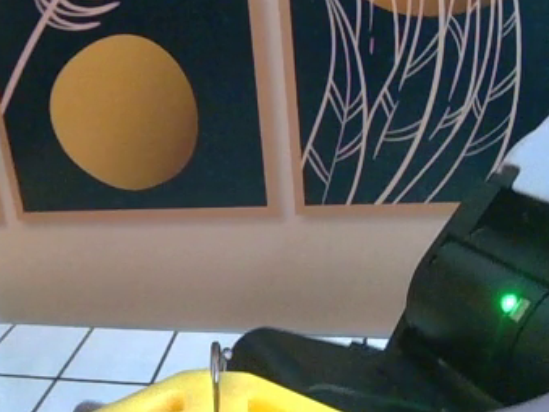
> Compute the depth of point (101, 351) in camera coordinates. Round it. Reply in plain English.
Around 67 centimeters.
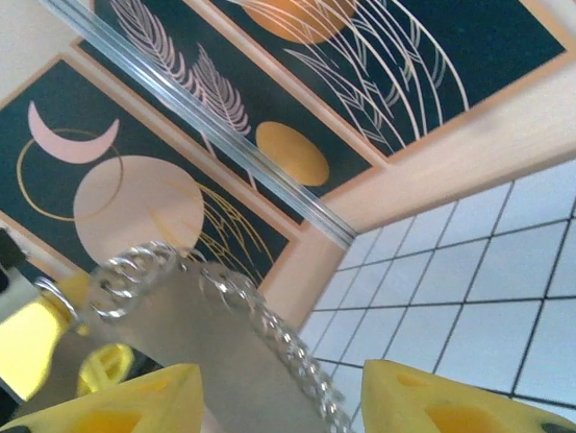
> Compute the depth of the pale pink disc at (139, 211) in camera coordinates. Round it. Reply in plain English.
Around 82 centimeters.
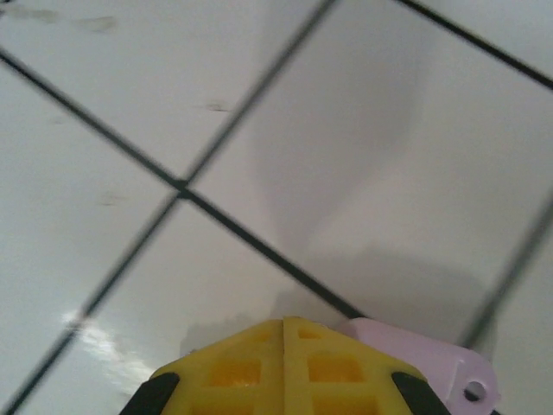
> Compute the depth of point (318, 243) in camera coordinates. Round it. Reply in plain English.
Around 11 centimeters.
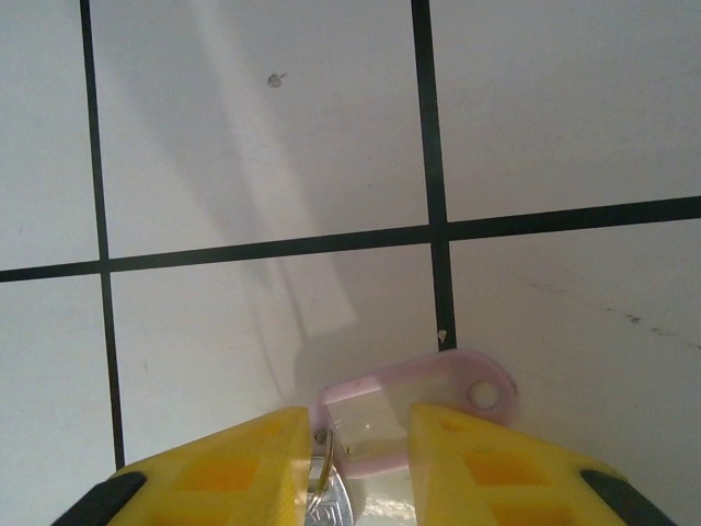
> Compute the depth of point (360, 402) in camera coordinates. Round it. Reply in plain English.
Around 10 centimeters.
